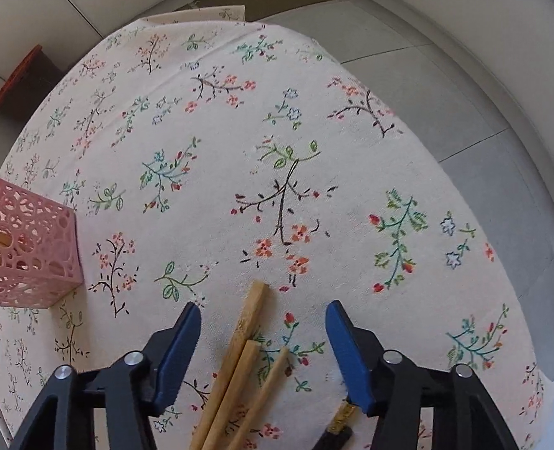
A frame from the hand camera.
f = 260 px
> Farther one, the spot at pixel (333, 266) or the spot at pixel (253, 155)? Reply in plain English.
The spot at pixel (253, 155), it's more distant.
> Which of the spot at pixel (134, 55) or the spot at pixel (281, 80) is the shorter distance from the camera? Reply in plain English.
The spot at pixel (281, 80) sits closer.
> Tell me the distance from the viewpoint to the spot at pixel (408, 269). Report lengths in cm. Reply in plain English.
It's 11.8 centimeters away.
